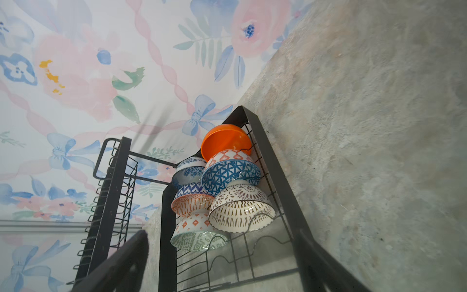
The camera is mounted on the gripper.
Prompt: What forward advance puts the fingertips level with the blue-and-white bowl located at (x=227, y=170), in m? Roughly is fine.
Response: 0.18 meters

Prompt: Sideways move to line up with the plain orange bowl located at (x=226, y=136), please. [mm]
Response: Right by 15 millimeters

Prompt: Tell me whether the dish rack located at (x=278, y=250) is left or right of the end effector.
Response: Right

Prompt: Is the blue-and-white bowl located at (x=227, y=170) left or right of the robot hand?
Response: Right

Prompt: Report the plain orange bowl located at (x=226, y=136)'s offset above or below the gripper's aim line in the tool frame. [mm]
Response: Down by 57 millimeters

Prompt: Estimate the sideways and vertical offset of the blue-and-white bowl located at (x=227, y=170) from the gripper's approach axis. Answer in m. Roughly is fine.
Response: Right by 0.01 meters, down by 0.08 meters

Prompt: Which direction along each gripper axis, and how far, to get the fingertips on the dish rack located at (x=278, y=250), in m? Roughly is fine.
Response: Right by 0.10 meters, down by 0.19 meters, forward by 0.11 meters

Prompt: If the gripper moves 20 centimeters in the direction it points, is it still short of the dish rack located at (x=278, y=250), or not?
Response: No

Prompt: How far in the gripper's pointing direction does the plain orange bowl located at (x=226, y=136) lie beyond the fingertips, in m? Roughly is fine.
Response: 0.27 meters

